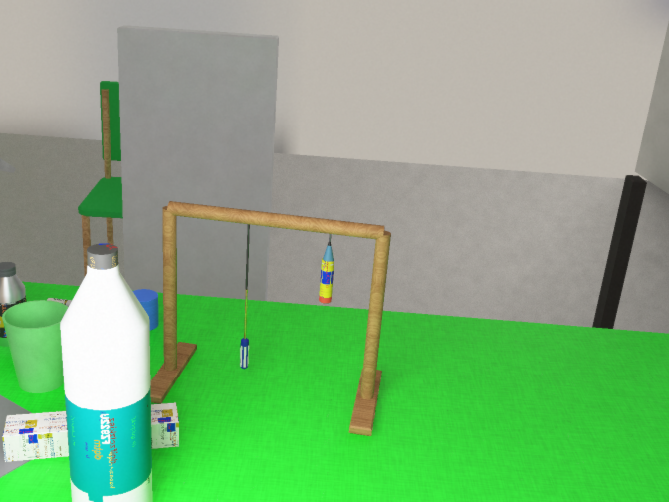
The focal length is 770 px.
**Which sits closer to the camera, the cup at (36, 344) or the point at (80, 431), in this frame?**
the point at (80, 431)

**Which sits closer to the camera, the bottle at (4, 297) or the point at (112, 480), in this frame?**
the point at (112, 480)

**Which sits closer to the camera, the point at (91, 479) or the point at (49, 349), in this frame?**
the point at (91, 479)

